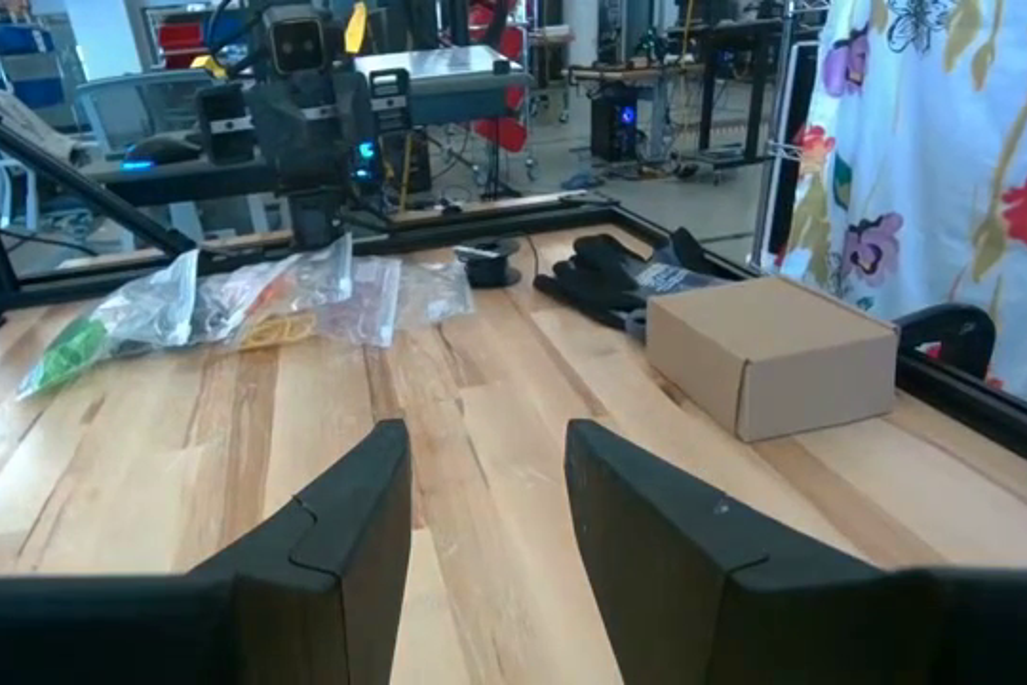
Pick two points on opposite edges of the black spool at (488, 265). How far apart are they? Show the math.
Real size: about 5.1 cm
Edge pixels: (488, 240), (488, 288)
Size in pixels = 288 - 240 = 48 px
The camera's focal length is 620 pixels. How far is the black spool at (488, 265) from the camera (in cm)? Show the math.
Distance = focal length * real size / size in pixels = 620 * 5.1 / 48 = 65.9 cm
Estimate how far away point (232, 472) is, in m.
0.380
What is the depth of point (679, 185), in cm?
420.2
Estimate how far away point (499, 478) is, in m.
0.354
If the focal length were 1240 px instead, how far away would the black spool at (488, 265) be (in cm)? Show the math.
Distance = focal length * real size / size in pixels = 1240 * 5.1 / 48 = 131.8 cm
